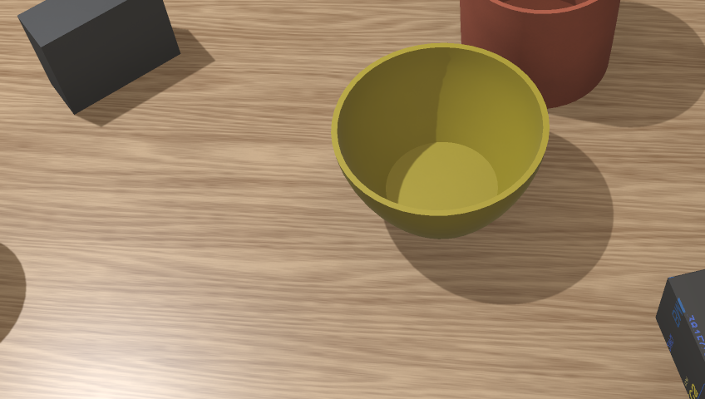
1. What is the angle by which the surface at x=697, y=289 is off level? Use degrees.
0
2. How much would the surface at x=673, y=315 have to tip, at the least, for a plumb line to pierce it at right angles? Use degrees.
90
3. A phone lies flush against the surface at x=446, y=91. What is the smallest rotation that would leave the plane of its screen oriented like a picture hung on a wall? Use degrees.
22
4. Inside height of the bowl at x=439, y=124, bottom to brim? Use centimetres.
5
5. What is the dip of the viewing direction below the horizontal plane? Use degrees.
56
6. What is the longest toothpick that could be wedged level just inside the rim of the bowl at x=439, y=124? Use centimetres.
9
